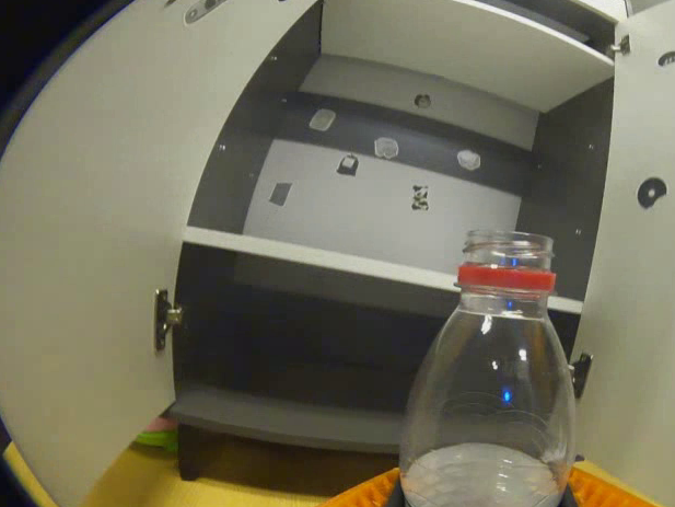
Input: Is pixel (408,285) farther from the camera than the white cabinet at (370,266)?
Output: yes
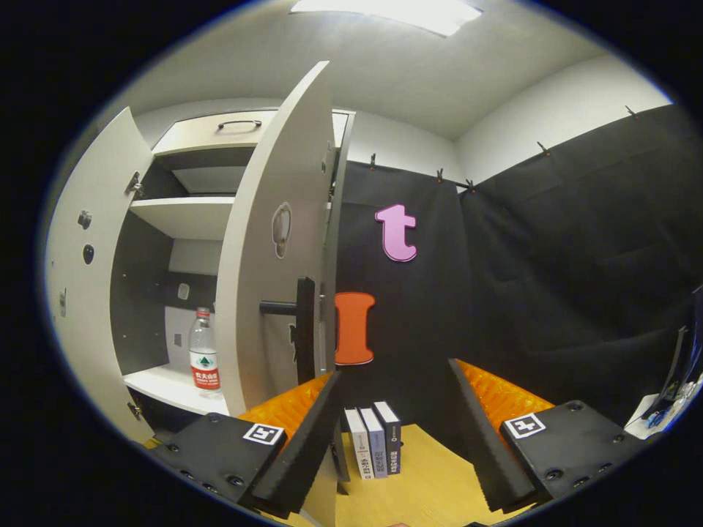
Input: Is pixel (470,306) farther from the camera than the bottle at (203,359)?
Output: yes
